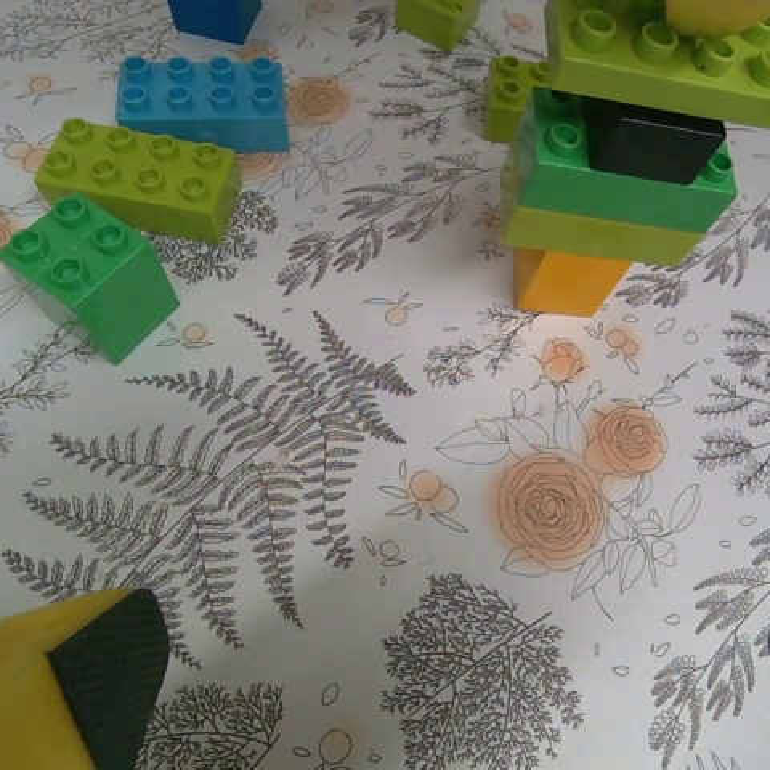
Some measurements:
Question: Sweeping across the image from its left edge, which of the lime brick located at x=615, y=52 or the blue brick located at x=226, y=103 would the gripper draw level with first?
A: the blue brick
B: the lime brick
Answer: A

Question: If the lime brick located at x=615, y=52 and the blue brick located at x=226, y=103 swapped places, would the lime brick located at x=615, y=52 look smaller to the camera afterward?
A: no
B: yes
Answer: B

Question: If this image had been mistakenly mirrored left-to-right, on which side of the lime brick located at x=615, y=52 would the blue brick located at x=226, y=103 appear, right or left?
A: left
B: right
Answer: B

